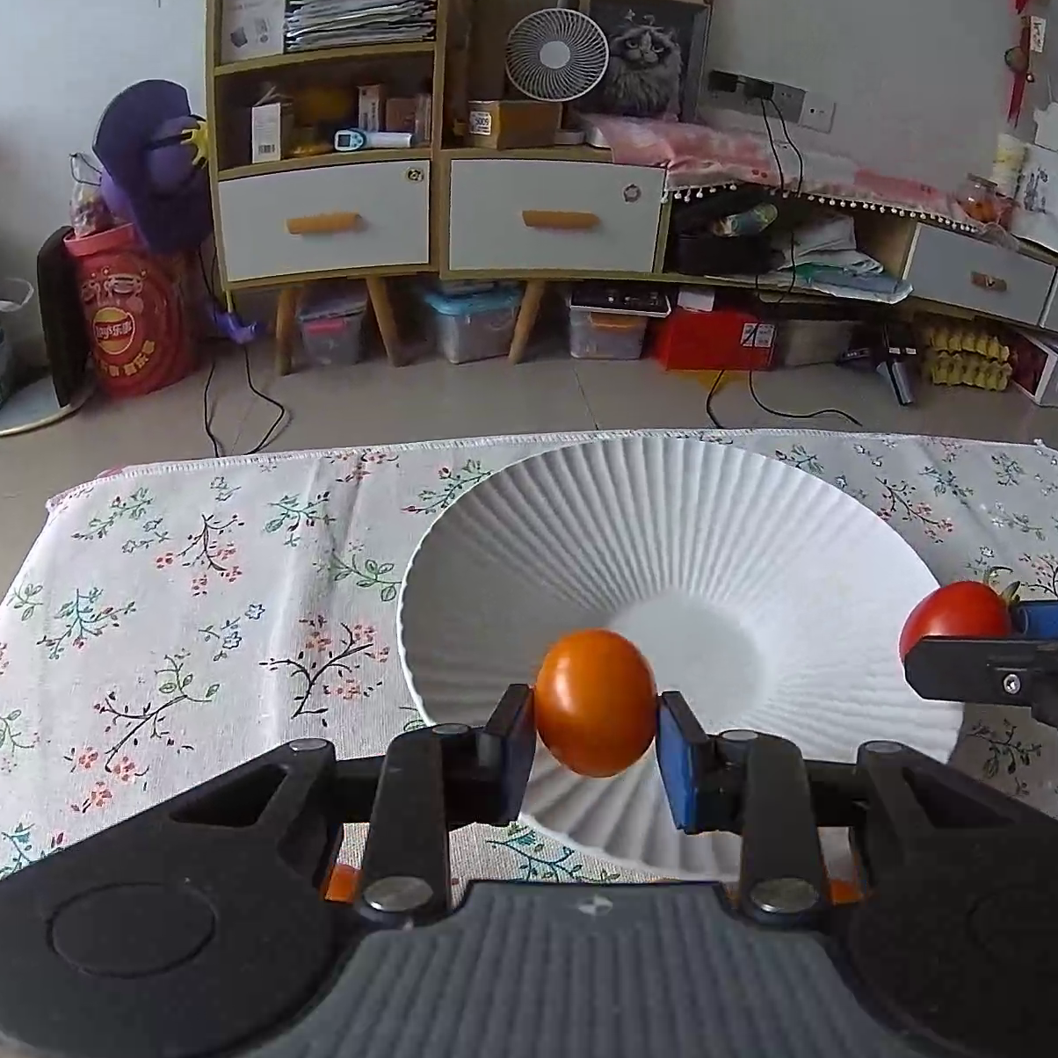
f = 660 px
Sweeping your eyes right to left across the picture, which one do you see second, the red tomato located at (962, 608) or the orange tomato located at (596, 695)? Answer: the orange tomato
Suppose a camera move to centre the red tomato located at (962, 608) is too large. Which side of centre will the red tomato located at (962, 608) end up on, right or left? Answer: left
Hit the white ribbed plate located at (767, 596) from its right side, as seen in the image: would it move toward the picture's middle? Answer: yes
